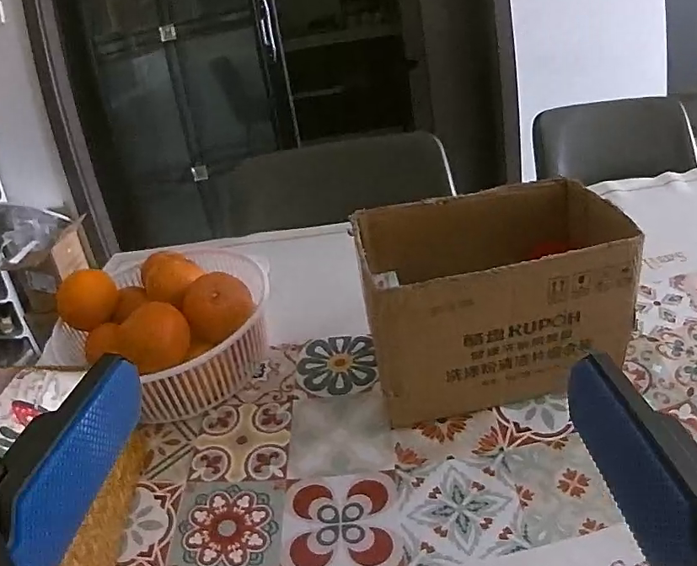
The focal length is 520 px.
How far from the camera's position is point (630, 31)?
138.2 cm

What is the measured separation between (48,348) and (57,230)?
131.3cm

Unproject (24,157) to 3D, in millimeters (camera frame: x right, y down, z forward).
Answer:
(-1180, -416, 1571)

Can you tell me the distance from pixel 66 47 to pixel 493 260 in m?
1.672

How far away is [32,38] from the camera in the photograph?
1349mm

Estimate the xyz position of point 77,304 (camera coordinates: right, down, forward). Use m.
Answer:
(-0.302, 0.032, 0.527)

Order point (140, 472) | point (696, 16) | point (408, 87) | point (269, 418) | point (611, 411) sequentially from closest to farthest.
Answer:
point (611, 411) < point (140, 472) < point (269, 418) < point (408, 87) < point (696, 16)

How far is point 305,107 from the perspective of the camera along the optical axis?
6.005ft

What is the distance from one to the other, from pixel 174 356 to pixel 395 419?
20.5cm

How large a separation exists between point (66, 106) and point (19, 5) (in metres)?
0.404

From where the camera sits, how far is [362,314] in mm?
614

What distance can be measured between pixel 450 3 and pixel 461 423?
1.558 m

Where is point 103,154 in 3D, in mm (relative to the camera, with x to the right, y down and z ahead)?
(-897, -444, 1695)

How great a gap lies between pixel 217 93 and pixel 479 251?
135.0 cm

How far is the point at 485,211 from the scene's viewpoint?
0.501 m

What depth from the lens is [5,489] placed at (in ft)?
0.220

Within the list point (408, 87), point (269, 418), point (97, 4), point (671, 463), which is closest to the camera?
point (671, 463)

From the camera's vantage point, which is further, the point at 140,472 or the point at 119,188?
the point at 119,188

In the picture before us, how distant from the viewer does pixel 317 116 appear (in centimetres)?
185.2

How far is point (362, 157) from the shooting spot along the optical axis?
0.817 metres

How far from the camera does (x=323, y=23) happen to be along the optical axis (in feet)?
5.420

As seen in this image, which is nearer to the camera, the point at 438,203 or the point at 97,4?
the point at 438,203

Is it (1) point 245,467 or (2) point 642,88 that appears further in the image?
(2) point 642,88
